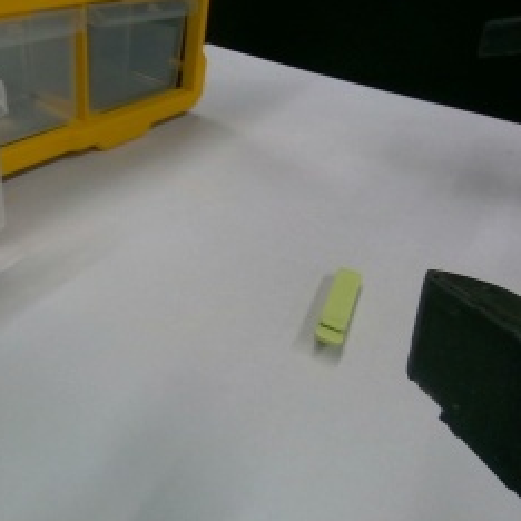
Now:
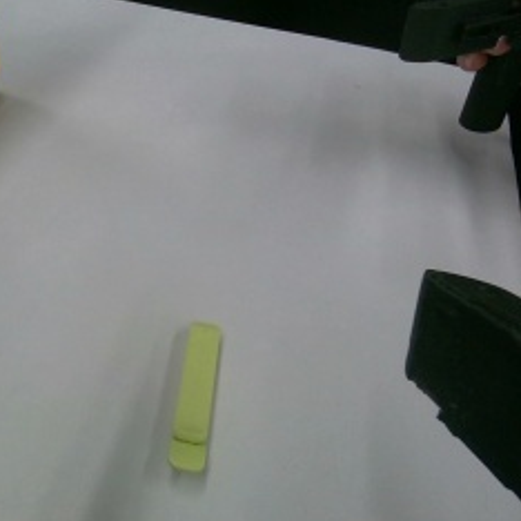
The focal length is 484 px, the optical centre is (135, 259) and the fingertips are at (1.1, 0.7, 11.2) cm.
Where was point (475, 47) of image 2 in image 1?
out of view
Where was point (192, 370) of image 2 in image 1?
[338, 291]
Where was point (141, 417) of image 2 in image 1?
[294, 316]
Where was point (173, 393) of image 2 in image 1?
[320, 304]
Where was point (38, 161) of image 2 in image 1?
[224, 159]
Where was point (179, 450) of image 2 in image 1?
[324, 331]
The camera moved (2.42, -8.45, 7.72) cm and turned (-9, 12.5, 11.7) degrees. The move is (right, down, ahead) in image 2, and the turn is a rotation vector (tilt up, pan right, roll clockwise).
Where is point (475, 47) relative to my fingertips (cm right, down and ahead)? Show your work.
Same point in image 1: out of view, so can't triangulate
Depth: about 22.0 cm
Right of the camera: about 15.6 cm
Down from the camera: about -9.8 cm
Offset = (right, down, depth) - fingertips = (15.6, -9.8, 22.0) - (1.1, 0.7, 11.2) = (14.5, -10.5, 10.8) cm
Between the fingers? no
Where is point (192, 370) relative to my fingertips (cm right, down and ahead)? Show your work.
Same point in image 1: (338, 291)
Lens distortion: small
Corrected for the turn = (338, 291) rotated by (9, -12.5, -11.7) degrees = (219, 186)
Disparity in y = 186 - 370 = -184 px
Pixels from centre = 186 - 259 = -73 px
Depth = (focal length * move down - pixels from centre * move ahead) / disparity = (484 * (-8.45) - (-73) * 7.72) / (-184) = (-4089.8 - (-563.56)) / (-184) = -3526.24 / (-184) = 19.2 cm
Right of the camera = (x - centre x) * depth / focal length = (192 - 135) * 19.2 / 484 = 2.3 cm
Down from the camera = (y - centre y) * depth / focal length = (370 - 259) * 19.2 / 484 = 4.4 cm
Offset = (right, down, depth) - fingertips = (2.3, 4.4, 19.2) - (1.1, 0.7, 11.2) = (1.2, 3.7, 8.0) cm
Between the fingers? no
